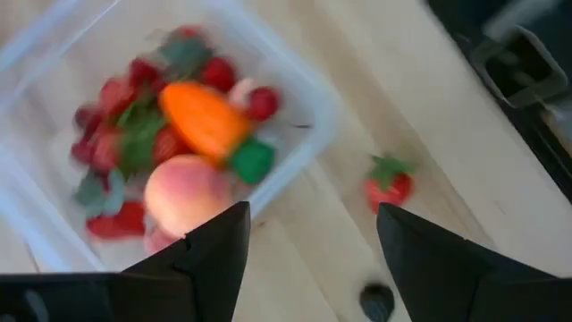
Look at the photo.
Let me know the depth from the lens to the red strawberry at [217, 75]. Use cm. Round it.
21 cm
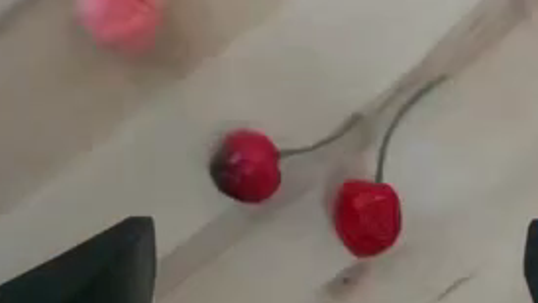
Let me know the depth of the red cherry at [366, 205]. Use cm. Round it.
22 cm
